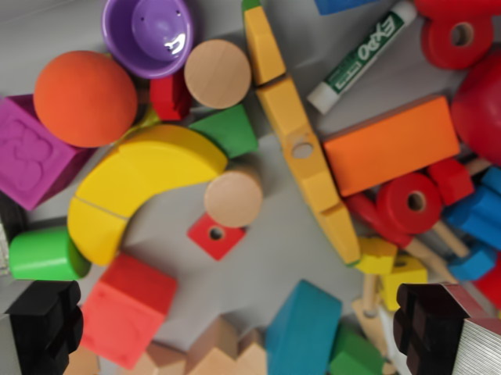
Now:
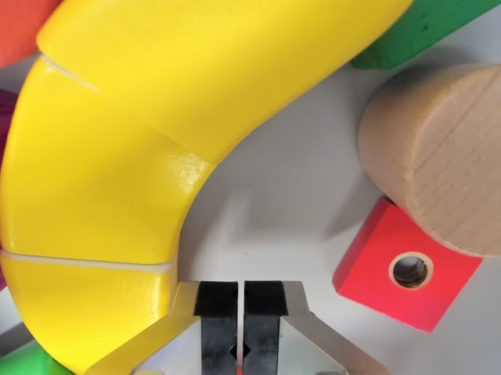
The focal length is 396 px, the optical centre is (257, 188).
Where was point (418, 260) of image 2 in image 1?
[222, 231]
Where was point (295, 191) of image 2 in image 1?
[181, 191]
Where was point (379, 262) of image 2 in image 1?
[204, 227]
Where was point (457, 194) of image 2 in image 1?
[217, 203]
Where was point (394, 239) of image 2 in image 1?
[212, 219]
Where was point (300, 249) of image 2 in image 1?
[177, 215]
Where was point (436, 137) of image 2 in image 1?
[214, 184]
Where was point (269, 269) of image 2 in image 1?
[163, 220]
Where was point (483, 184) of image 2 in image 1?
[225, 202]
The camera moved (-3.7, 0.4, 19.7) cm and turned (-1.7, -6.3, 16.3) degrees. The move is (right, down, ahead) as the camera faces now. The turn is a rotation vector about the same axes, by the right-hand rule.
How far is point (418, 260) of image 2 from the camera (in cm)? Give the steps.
Match in image 1: (222, 231)
Lens distortion: small
Corrected for the turn = (222, 231) rotated by (1.7, 6.3, -16.3) degrees = (277, 221)
Parallax in x = 277 - 418 = -141 px
Pixels from centre = 277 - 257 = 20 px
Depth = (focal length * move right - pixels from centre * move ahead) / parallax = (396 * (-3.7) - 20 * 19.7) / (-141) = (-1465.2 - 394) / (-141) = -1859.2 / (-141) = 13.2 cm
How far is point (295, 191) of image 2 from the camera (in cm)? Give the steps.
Match in image 1: (181, 191)
Lens distortion: small
Corrected for the turn = (181, 191) rotated by (1.7, 6.3, -16.3) degrees = (227, 194)
Parallax in x = 227 - 295 = -68 px
Pixels from centre = 227 - 257 = -30 px
Depth = (focal length * move right - pixels from centre * move ahead) / parallax = (396 * (-3.7) - (-30) * 19.7) / (-68) = (-1465.2 - (-591)) / (-68) = -874.2 / (-68) = 12.9 cm
